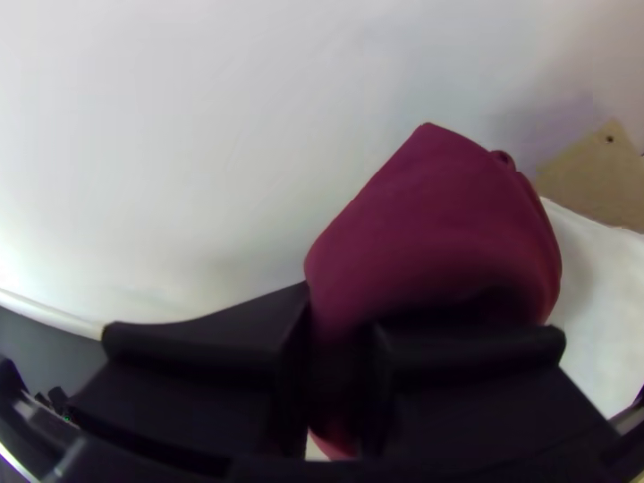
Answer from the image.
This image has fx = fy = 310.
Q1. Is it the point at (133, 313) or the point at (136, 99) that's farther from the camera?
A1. the point at (133, 313)

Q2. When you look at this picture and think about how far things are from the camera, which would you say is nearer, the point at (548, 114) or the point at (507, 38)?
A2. the point at (507, 38)

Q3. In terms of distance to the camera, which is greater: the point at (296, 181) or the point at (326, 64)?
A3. the point at (296, 181)

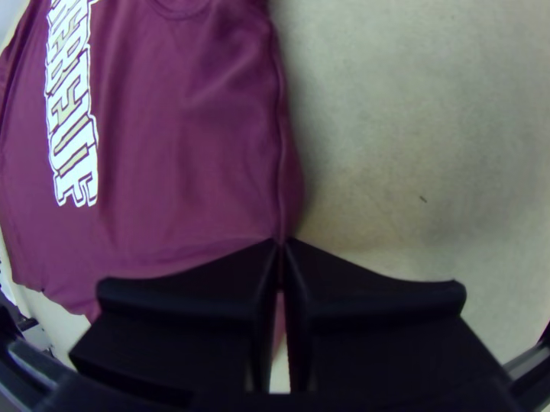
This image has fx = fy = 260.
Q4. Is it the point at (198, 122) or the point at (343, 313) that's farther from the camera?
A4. the point at (198, 122)

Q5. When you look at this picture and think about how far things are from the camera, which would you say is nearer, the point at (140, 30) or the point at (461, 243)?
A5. the point at (461, 243)

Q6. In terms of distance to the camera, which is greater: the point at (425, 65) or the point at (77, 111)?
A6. the point at (77, 111)

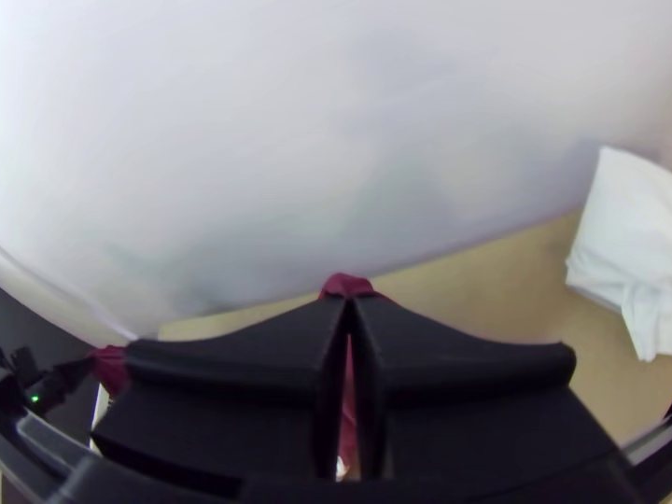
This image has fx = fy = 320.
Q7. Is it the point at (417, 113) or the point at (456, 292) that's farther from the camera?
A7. the point at (456, 292)

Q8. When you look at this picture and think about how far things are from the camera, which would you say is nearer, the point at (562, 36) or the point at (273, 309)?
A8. the point at (562, 36)

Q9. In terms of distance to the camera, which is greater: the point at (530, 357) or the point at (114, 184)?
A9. the point at (114, 184)

